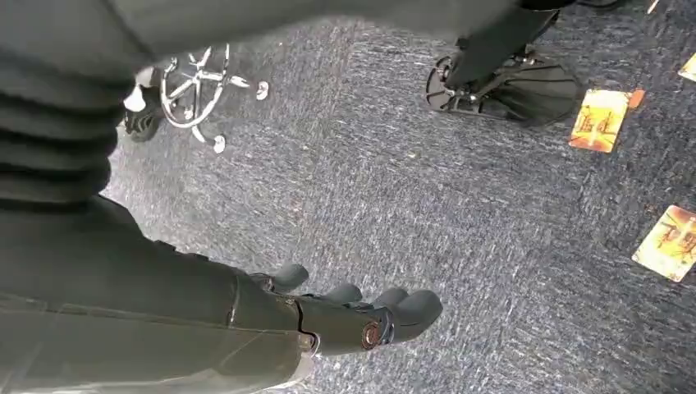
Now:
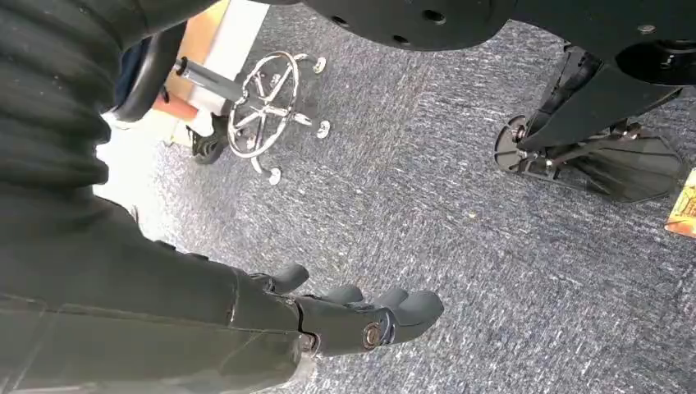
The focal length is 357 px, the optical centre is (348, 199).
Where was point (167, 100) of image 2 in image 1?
hidden
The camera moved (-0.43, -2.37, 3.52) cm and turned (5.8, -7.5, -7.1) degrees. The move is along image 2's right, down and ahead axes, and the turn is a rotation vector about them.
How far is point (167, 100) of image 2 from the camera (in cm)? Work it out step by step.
In image 1: hidden, so can't triangulate
Estimated depth: about 108.4 cm
